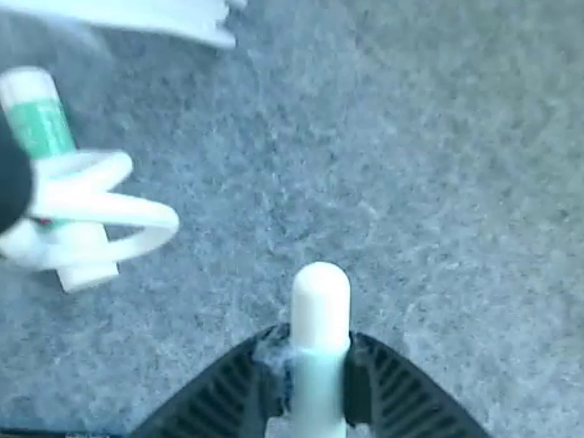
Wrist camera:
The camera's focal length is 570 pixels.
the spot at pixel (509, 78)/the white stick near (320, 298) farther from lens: the spot at pixel (509, 78)
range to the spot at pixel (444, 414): 9.7 centimetres
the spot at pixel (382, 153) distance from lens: 24.9 centimetres
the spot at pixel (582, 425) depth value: 23.6 centimetres
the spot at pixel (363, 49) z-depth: 25.3 centimetres
